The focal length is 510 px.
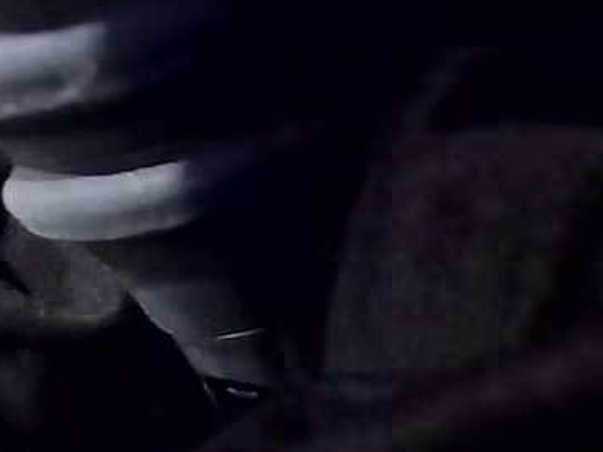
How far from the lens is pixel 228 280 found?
0.064 meters

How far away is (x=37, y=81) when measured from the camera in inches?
2.26

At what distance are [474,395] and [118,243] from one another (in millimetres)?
44

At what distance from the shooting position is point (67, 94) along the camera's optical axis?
0.186ft

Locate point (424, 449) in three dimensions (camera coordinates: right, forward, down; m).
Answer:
(0.012, 0.046, 0.021)

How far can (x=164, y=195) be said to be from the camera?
0.193ft

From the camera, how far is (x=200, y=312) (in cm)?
6.9

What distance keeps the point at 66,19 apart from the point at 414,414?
52 mm

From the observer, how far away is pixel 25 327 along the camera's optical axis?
0.254 feet

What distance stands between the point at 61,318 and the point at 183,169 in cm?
3.4

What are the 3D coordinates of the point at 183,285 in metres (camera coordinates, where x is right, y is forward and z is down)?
(-0.014, 0.066, 0.007)

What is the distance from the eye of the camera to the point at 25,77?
58 mm

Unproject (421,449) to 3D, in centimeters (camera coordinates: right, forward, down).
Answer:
(1.1, 4.6, 2.1)

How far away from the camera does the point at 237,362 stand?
0.231 ft

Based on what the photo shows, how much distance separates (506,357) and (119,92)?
1.84 inches

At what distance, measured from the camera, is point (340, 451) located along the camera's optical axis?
0.049 meters

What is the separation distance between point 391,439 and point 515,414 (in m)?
0.012

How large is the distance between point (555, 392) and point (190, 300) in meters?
0.045
